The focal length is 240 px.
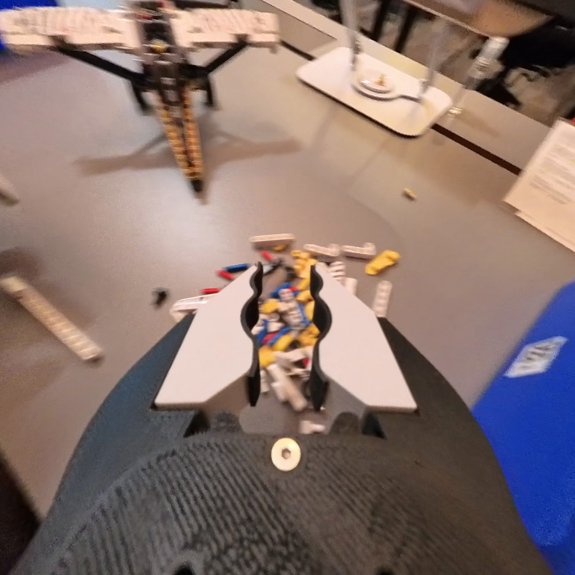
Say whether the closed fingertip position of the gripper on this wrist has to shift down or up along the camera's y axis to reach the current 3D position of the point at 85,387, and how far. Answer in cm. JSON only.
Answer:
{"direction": "down", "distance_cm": 8.7}

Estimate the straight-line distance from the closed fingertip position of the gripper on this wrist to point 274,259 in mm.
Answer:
79

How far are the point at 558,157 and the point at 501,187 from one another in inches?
5.73

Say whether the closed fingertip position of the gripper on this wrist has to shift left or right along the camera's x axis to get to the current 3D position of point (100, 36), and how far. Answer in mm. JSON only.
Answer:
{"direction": "left", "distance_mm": 174}

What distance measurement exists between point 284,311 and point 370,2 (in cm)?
381.3

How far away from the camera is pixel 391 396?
2.56 inches

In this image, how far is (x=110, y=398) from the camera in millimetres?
64

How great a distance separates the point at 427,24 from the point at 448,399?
3772 mm

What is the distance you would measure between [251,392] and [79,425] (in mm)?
173

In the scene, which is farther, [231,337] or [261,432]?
[261,432]

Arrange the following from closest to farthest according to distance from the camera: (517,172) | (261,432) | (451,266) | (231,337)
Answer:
(231,337) → (261,432) → (451,266) → (517,172)

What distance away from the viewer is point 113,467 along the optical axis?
0.051 metres

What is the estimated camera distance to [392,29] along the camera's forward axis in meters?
2.178

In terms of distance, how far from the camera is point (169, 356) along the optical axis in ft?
0.249

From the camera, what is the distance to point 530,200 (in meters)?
0.316

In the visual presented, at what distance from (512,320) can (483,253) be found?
0.256ft

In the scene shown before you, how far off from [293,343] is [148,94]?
39.4 centimetres

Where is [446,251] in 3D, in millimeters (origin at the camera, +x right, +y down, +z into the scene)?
(176, -40, 267)

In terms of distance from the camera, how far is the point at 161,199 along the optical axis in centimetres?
25.8

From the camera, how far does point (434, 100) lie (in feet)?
1.309

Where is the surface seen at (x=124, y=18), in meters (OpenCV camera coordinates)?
(-0.155, -0.256, 0.230)

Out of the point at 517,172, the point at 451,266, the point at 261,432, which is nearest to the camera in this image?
the point at 261,432

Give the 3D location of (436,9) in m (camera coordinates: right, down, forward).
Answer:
(0.151, -0.282, 0.245)

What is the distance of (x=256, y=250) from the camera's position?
9.58 inches

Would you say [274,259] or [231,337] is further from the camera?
[274,259]

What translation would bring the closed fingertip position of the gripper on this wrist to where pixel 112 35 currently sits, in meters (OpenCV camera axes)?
(-0.164, -0.223, 0.074)

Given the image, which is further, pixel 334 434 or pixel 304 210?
pixel 304 210
